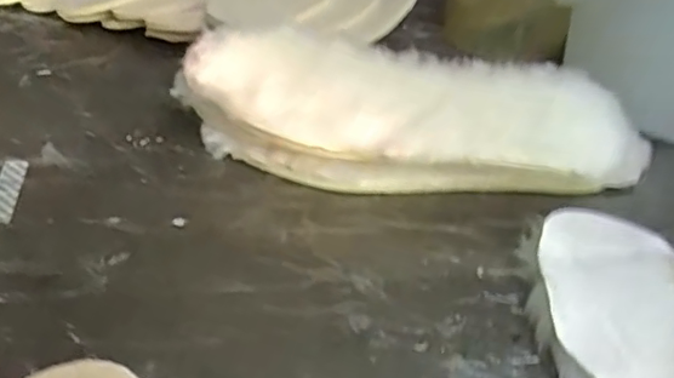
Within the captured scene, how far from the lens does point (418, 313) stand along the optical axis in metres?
0.35

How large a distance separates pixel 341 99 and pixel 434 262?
0.11m

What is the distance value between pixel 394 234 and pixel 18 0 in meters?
0.40

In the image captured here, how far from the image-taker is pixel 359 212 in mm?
403

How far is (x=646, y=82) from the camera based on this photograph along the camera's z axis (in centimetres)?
51.8

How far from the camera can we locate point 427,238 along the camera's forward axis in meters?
0.39

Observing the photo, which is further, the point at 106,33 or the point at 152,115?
the point at 106,33

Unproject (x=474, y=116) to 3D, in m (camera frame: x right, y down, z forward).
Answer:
(0.080, -0.042, 0.399)

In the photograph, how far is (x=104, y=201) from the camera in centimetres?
39.7

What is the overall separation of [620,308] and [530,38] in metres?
0.28

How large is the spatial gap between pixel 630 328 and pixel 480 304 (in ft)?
0.24

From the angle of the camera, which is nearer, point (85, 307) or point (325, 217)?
point (85, 307)

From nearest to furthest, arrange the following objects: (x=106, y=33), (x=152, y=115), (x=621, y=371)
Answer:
1. (x=621, y=371)
2. (x=152, y=115)
3. (x=106, y=33)

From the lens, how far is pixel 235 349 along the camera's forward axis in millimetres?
324

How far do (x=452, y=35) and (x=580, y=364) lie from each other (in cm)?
35.0

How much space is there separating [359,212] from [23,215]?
189 mm

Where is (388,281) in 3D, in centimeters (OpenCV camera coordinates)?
(2.7, 4.9, 36.2)

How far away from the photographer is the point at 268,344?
32.9 centimetres

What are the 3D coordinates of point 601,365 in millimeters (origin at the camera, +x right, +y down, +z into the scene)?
(118, 79, 307)

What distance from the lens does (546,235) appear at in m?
0.37

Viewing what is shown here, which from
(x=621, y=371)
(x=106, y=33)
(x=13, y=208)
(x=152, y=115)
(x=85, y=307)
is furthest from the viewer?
(x=106, y=33)

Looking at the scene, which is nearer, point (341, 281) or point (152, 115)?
point (341, 281)

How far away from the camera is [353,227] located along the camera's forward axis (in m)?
0.39
